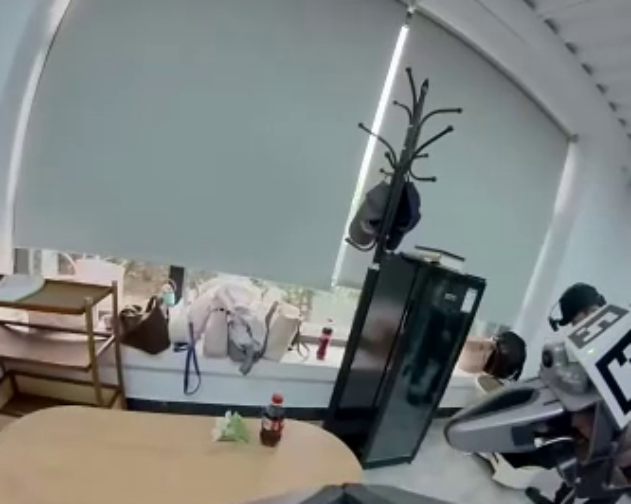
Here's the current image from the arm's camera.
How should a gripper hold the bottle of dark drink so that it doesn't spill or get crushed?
Upright, with a gentle grip

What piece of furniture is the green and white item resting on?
Table

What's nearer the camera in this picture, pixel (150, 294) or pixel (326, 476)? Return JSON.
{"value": "pixel (326, 476)"}

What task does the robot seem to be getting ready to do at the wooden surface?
Possibly picking up an item

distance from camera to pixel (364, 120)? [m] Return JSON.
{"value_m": 1.57}

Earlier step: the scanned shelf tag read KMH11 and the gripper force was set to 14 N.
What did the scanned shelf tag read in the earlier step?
The scanned shelf tag read KMH11.

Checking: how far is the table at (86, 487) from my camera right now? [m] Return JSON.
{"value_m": 0.38}

